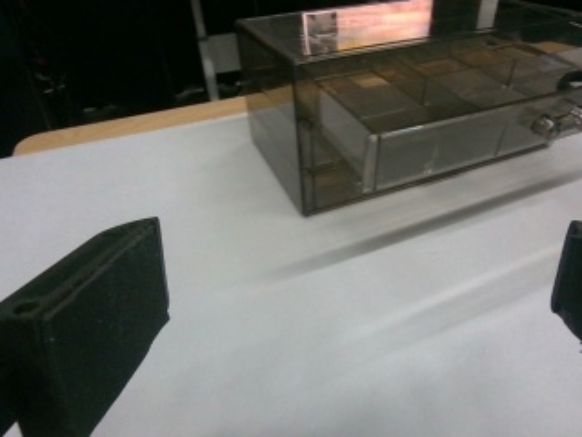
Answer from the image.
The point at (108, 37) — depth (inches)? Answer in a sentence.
The point at (108, 37) sits 59.6 inches from the camera.
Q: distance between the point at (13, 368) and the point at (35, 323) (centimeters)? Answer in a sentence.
The distance from the point at (13, 368) to the point at (35, 323) is 0.9 centimeters.
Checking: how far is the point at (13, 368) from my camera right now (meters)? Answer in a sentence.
Seen from the camera, the point at (13, 368) lies at a depth of 0.060 meters.
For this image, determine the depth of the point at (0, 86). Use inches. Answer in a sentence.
In camera coordinates, the point at (0, 86) has a depth of 47.3 inches.
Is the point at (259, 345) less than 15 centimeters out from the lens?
no
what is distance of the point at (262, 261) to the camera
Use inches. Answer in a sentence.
The distance between the lens and the point at (262, 261) is 9.5 inches.
